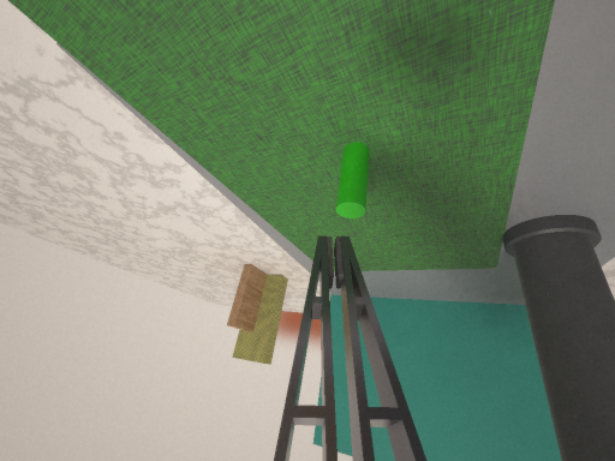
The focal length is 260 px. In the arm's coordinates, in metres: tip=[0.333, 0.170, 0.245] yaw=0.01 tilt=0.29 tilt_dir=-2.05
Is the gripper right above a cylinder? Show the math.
Cylinder: at (353, 181)
Spot straight below the gripper: (357, 50)
Error right in the picture ~ 0.014 m
Error up in the picture ~ -0.081 m
Picture right, in the arm's axes = (cos(yaw), sin(yaw)) = (cos(0.01), sin(0.01)) = (1.000, 0.010)
Picture up, in the arm's axes = (-sin(yaw), cos(yaw)) = (-0.010, 1.000)
Move = error right * picture right + error up * picture up = 0.014 * (1.000, 0.010) + (-0.081) * (-0.010, 1.000) = (0.015, -0.081) m
Goal = tip + move = (0.333, 0.170) + (0.015, -0.081) = (0.348, 0.089) m
Distance to move = sqrt(0.015**2 + (-0.081)**2) = 0.082 m
Lined up (within 0.02 m)? 0.082 >= 0.02, so no
